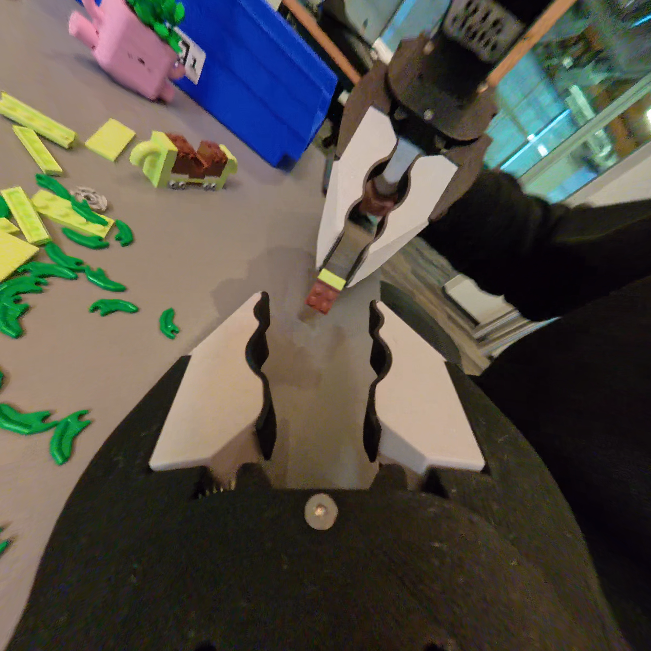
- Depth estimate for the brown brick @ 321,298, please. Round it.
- approximately 6 inches
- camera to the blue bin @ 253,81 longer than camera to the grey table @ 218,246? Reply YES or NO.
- YES
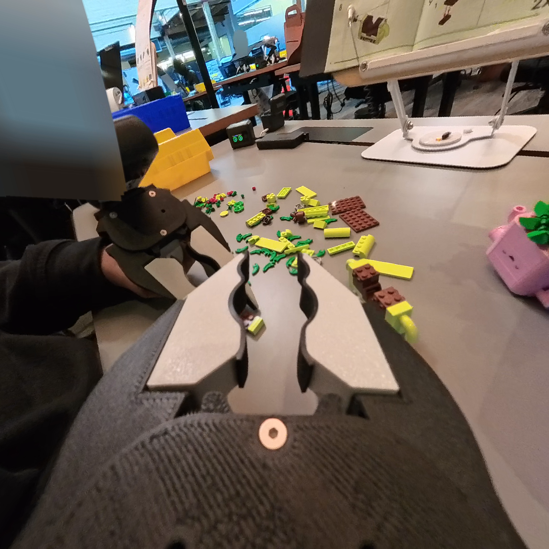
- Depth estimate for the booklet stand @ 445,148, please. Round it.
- approximately 15 inches
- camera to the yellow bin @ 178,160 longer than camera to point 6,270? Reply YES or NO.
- YES
